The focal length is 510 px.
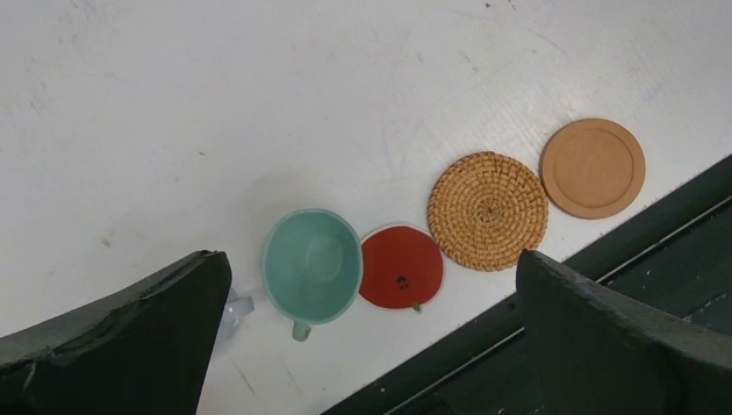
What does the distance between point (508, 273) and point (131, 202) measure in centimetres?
37.3

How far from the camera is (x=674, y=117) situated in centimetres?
44.1

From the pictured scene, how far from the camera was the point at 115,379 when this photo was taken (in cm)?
8.9

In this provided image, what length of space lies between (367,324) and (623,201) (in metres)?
0.257

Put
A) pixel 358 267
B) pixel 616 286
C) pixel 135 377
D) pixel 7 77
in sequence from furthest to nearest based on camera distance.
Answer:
pixel 7 77
pixel 616 286
pixel 358 267
pixel 135 377

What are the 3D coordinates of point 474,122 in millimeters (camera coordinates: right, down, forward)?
(100, -78, 463)

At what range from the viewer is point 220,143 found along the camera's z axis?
1.620 feet

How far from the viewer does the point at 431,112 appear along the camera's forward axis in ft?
1.534

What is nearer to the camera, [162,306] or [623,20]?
[162,306]

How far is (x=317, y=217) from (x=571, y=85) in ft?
0.845

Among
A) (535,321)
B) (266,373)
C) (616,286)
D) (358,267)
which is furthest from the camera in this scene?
(266,373)

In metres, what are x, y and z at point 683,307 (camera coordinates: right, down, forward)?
(0.283, 0.089, 0.442)

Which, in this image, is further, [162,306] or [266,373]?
[266,373]

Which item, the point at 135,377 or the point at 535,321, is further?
the point at 535,321

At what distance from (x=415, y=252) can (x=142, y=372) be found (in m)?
0.380

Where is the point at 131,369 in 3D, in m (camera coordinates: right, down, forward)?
(-0.044, 0.030, 0.094)

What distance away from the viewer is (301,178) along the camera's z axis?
0.484 m

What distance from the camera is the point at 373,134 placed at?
47.5cm

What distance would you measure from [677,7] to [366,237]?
1.144 ft

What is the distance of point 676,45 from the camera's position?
440 mm

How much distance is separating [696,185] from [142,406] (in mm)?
487

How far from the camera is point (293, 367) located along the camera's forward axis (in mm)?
487

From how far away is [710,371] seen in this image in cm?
6.3
